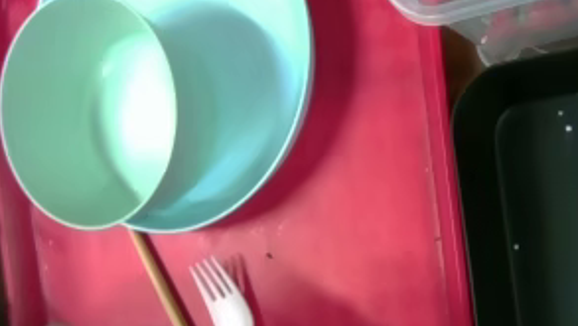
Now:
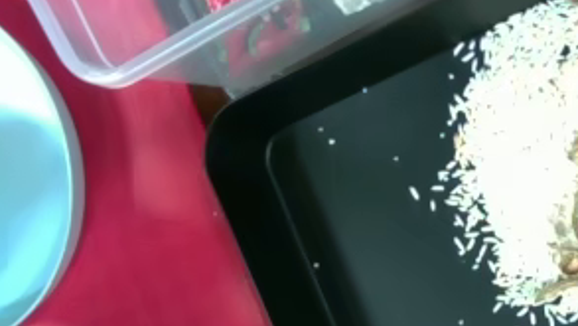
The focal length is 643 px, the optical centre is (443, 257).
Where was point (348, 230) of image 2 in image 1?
[560, 220]
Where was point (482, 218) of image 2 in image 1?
out of view
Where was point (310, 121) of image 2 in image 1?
[553, 103]
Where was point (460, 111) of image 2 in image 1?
out of view
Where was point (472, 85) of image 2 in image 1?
out of view
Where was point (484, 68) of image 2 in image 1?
out of view
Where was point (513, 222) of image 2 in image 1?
out of view
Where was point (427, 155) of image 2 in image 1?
out of view
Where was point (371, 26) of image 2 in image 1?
out of view
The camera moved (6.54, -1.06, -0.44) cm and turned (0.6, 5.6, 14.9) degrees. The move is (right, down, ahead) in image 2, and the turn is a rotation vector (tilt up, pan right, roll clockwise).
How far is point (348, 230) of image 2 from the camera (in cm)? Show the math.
Match in image 1: (560, 220)
Lens distortion: small
Corrected for the turn = (560, 220) rotated by (-0.6, -5.6, -14.9) degrees = (484, 207)
Shift in x = 484 - 348 = 136 px
Pixels from centre = 484 - 443 = 41 px
Depth = (focal length * move right - pixels from centre * move ahead) / shift = (643 * 6.54 - 41 * (-0.44)) / 136 = (4205.22 - (-18.04)) / 136 = 4223.26 / 136 = 31.1 cm
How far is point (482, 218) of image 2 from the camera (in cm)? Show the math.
Match in image 1: out of view, so can't triangulate
Depth: about 29.5 cm
